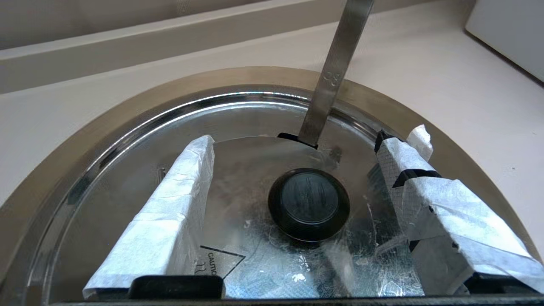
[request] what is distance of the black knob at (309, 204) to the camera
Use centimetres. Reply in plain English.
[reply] The black knob at (309, 204) has a depth from the camera of 14.9 cm.
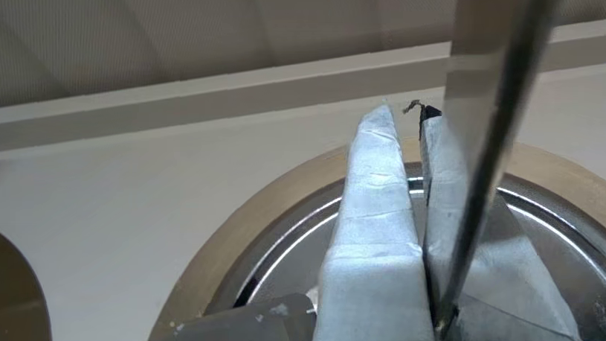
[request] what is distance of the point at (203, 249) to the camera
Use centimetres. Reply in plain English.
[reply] The point at (203, 249) has a depth from the camera of 27.5 cm.
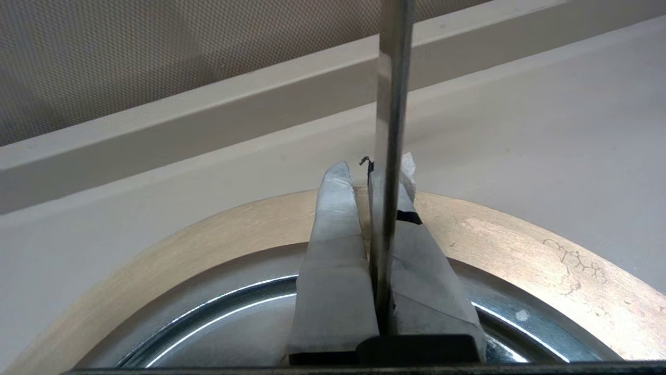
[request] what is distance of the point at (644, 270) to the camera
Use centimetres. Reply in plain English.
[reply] The point at (644, 270) has a depth from the camera of 11.2 cm.
